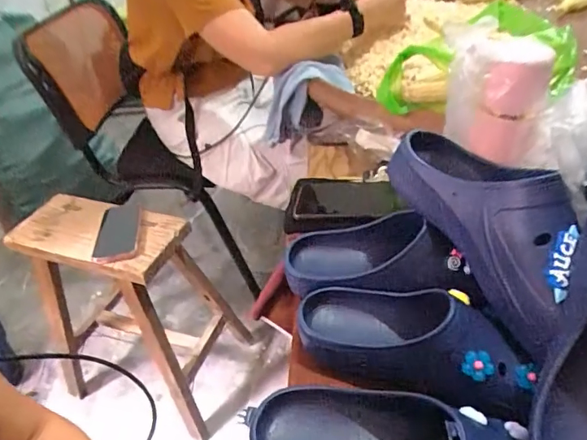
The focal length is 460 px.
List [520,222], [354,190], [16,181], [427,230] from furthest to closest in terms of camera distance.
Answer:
[16,181]
[354,190]
[427,230]
[520,222]

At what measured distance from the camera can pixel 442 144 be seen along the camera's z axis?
1.748 ft

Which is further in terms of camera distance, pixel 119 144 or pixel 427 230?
pixel 119 144

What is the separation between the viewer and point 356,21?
3.977 ft

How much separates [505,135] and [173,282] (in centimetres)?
136.8

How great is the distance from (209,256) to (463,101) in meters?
1.401

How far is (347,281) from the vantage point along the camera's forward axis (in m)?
0.507

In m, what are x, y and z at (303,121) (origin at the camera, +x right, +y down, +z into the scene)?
(0.021, -0.206, 0.959)

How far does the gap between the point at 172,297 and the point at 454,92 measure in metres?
1.210

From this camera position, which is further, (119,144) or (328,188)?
(119,144)

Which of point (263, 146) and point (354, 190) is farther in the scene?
point (263, 146)

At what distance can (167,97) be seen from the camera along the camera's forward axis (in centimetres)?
124.4

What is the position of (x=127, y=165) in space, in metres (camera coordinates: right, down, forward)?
(-0.512, -0.169, 1.414)

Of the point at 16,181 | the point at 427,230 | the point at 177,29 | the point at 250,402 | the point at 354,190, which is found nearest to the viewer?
the point at 427,230

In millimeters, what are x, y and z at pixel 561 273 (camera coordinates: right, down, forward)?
(212, 42, 364)

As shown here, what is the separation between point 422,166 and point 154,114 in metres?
0.962

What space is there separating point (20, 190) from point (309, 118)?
149.0 centimetres

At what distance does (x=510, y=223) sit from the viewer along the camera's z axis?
0.391 m

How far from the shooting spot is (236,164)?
1187mm

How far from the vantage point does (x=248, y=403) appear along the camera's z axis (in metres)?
1.192

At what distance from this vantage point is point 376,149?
740 millimetres

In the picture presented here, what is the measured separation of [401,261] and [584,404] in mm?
218

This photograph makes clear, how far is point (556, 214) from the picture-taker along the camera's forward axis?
1.231ft
